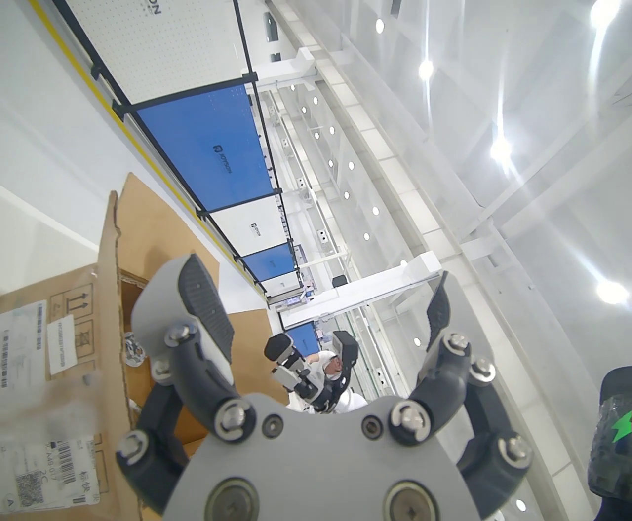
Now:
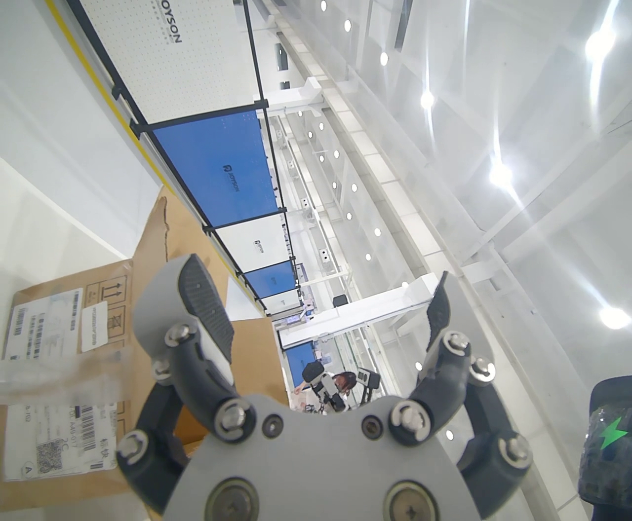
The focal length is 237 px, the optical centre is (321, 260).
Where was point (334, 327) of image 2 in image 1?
[334, 307]
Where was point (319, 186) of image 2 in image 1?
[315, 164]
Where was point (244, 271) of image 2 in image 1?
[242, 255]
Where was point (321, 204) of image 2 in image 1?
[318, 183]
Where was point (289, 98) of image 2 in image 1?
[280, 71]
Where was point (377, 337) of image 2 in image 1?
[377, 315]
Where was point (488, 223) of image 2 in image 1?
[487, 199]
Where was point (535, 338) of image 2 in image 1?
[532, 313]
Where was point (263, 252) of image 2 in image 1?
[260, 235]
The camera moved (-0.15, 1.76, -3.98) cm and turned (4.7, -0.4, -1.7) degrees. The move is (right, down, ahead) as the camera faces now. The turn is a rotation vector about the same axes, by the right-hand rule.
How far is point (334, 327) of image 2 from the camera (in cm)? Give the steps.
Match in image 1: (334, 307)
Lens distortion: small
With the camera's turn undone = (334, 307) rotated by (-4.7, 0.4, 1.7) degrees = (334, 328)
Shift in y = 328 - 327 = 1 px, too small to triangulate
Depth by eye ≈ 596.1 cm
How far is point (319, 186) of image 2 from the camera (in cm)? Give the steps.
Match in image 1: (315, 164)
Lens distortion: small
With the camera's turn undone = (315, 164) rotated by (-4.7, 0.4, 1.7) degrees = (319, 186)
Shift in x = 319 - 319 = 0 px, too small to triangulate
Depth by eye ≈ 840.2 cm
